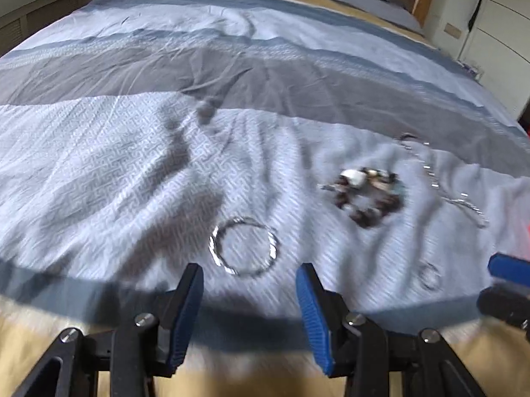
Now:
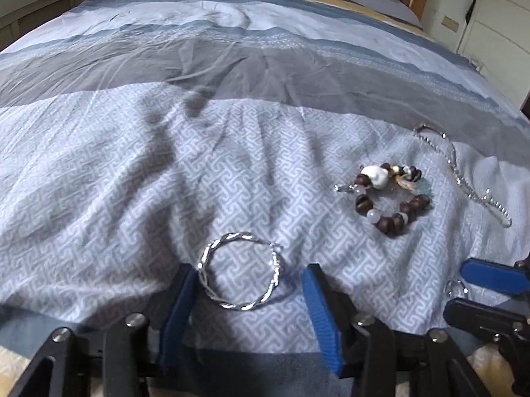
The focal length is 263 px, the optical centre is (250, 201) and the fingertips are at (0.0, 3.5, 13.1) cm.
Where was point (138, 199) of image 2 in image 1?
[161, 189]
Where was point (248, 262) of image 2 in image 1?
[249, 240]
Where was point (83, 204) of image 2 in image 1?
[114, 192]
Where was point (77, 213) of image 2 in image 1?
[110, 199]
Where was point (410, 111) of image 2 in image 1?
[396, 121]
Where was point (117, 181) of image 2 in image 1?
[143, 174]
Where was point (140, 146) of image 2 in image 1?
[162, 148]
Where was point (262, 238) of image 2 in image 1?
[260, 223]
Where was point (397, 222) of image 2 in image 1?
[370, 216]
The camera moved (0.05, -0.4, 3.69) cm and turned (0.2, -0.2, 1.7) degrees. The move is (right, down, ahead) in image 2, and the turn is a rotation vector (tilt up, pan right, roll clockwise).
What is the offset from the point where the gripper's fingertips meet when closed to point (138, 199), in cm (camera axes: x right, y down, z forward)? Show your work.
Match in image 1: (161, 189)
Lens distortion: too large to triangulate
Depth ≈ 12.2 cm
Right of the camera ≈ -5.5 cm
Down from the camera ≈ -0.1 cm
Offset = (right, down, depth) - fingertips = (-5.5, -0.1, 12.2) - (0.0, 3.5, 13.1) = (-5.5, -3.6, -0.9) cm
Would closing now pinch that exact spot? no
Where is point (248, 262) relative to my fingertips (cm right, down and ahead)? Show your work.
Match in image 1: (249, 240)
Lens distortion: small
Corrected for the turn = (249, 240) rotated by (-0.2, 0.2, -1.7) degrees = (251, 241)
Disparity in y = 241 - 262 = -21 px
Pixels from centre = 241 - 201 = 40 px
Depth = (focal length · move down - pixels from centre · move ahead) / disparity = (263 · (-0.4) - 40 · 3.69) / (-21) = (-105.2 - 147.6) / (-21) = -252.8 / (-21) = 12.0 cm
Right of the camera = (x - centre x) · depth / focal length = (248 - 250) · 12.0 / 263 = -0.1 cm
Down from the camera = (y - centre y) · depth / focal length = (262 - 201) · 12.0 / 263 = 2.8 cm
Offset = (right, down, depth) - fingertips = (-0.1, 2.8, 12.0) - (0.0, 3.5, 13.1) = (-0.1, -0.7, -1.1) cm
Would closing now pinch that exact spot? yes
